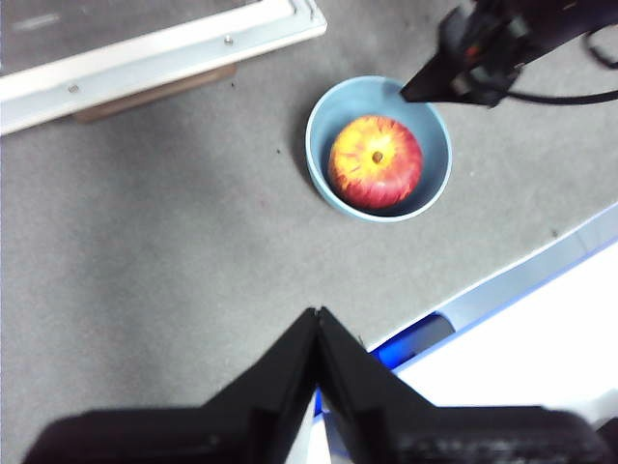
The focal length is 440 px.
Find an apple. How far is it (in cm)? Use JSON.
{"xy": [377, 157], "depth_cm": 33.1}
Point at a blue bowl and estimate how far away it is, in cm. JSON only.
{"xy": [357, 97], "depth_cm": 36.7}
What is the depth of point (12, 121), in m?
0.31
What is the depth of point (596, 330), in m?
0.41
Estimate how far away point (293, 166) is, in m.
0.39
